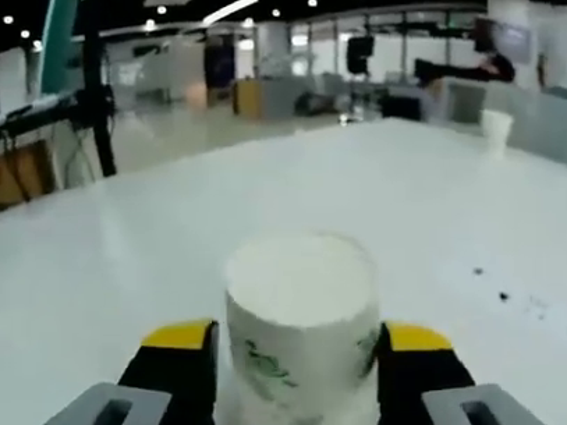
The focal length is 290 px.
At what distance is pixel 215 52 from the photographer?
16.330ft

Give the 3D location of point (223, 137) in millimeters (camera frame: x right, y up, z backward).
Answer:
(-862, 1069, -4067)

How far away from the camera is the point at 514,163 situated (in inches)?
18.03

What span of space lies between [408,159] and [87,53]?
0.64 meters

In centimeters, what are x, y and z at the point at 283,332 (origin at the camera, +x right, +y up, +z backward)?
(0.0, -3.3, -7.7)

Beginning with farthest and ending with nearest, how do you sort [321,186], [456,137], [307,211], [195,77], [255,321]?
[195,77] → [456,137] → [321,186] → [307,211] → [255,321]

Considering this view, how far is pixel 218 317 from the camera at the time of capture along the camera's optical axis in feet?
0.58

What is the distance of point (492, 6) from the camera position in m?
2.83

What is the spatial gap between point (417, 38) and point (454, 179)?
5.38 m

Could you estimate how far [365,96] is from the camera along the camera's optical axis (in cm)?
490.6

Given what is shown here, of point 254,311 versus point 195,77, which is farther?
point 195,77

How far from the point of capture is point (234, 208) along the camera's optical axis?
321 mm

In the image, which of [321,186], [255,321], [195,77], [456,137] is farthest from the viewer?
[195,77]

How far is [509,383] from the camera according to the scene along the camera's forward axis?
4.20 inches

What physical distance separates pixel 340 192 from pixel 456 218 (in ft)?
0.46

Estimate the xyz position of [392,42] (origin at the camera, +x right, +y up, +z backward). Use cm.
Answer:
(200.1, 311.6, -451.9)

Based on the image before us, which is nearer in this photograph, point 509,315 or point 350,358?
point 350,358

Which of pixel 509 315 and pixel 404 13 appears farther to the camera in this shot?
pixel 404 13

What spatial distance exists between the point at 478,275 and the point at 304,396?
7.20 inches

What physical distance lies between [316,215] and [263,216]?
0.05 metres

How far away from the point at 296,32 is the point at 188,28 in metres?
2.12

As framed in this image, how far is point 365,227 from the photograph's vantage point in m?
0.27

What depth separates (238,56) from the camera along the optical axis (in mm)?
5033
